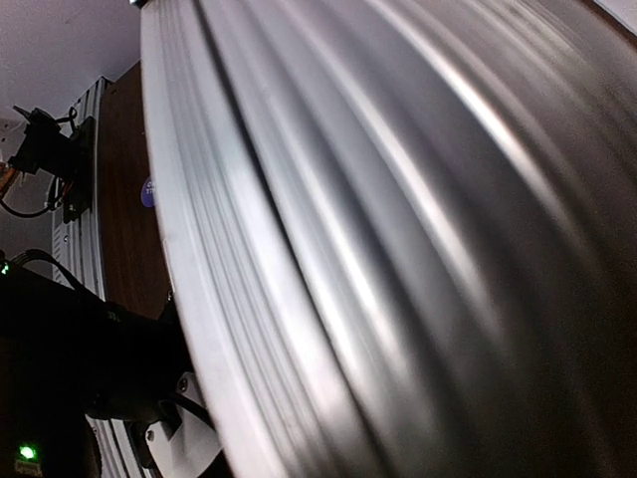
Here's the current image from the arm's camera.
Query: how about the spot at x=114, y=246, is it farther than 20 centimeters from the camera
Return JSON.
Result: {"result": true}
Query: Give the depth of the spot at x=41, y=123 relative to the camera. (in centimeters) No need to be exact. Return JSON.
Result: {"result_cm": 34}
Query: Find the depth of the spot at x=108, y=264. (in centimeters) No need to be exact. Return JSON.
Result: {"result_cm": 36}
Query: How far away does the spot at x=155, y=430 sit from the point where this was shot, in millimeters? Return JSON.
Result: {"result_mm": 142}
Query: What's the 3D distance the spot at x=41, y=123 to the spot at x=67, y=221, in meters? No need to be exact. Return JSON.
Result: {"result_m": 0.15}
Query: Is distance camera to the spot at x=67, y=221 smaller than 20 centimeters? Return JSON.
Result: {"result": false}
